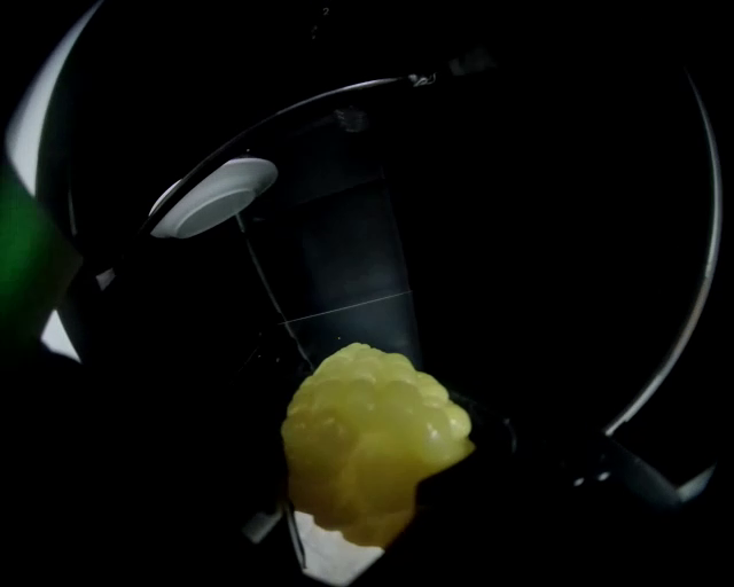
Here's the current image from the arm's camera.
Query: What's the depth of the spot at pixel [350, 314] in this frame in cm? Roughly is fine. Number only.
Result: 35
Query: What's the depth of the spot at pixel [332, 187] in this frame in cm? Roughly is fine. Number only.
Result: 26
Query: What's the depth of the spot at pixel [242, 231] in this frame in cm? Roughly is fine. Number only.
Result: 29
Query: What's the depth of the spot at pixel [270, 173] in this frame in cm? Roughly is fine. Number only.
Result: 13
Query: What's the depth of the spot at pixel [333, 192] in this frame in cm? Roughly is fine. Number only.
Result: 26
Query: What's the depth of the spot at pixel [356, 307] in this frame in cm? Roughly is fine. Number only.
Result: 34
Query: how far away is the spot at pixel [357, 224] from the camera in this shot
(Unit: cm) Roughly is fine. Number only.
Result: 28
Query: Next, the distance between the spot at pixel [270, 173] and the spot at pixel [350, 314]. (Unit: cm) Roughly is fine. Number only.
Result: 27
